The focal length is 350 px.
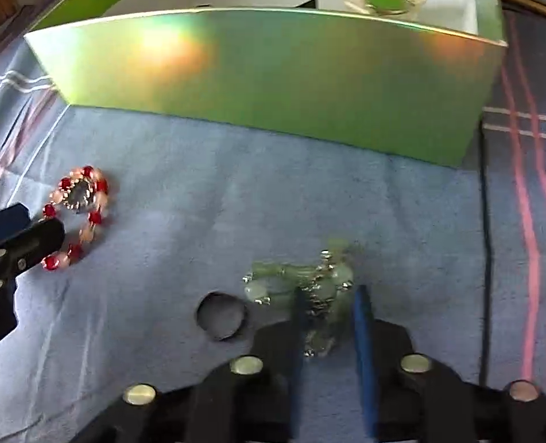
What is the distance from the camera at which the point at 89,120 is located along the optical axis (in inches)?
8.60

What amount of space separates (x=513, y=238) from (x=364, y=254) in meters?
0.067

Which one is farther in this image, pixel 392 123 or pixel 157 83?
pixel 157 83

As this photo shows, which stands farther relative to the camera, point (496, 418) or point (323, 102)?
point (323, 102)

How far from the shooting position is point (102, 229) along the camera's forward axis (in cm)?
17.0

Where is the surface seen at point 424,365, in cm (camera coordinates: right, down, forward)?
(3.4, 3.4, 7.2)

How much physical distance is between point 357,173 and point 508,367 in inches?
4.25

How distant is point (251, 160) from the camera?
0.173 metres

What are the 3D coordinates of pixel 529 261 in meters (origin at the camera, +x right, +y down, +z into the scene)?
(0.106, 0.018, 0.119)

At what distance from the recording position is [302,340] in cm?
9.2

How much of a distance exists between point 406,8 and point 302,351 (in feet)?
0.726

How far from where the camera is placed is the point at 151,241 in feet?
0.530

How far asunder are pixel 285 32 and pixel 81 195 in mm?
141

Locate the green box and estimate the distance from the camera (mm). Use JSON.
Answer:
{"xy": [279, 76], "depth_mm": 141}

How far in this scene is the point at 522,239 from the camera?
12.4cm

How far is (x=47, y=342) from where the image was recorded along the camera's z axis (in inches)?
5.73

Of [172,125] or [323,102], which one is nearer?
[323,102]

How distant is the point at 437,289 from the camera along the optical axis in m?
0.126

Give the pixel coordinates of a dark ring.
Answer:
(220,316)
